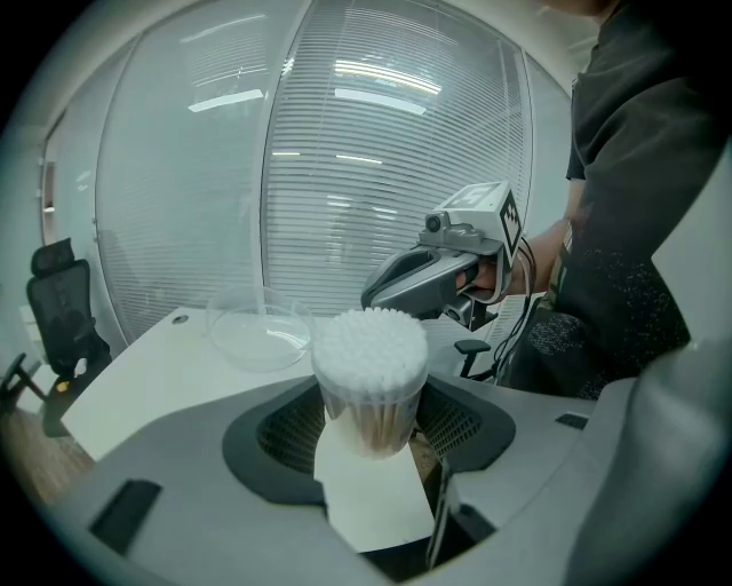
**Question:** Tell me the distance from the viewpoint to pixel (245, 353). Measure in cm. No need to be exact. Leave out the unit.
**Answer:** 39

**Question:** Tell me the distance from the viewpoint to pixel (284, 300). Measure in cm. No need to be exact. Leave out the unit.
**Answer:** 59

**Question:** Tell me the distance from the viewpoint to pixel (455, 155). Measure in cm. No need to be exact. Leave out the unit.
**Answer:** 47

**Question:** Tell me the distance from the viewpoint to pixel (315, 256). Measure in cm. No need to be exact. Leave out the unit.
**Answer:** 55

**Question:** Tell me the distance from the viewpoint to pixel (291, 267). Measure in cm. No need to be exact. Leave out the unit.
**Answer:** 55

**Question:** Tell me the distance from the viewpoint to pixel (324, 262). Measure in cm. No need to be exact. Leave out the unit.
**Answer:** 56

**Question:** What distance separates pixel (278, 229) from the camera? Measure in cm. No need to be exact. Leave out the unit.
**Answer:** 49

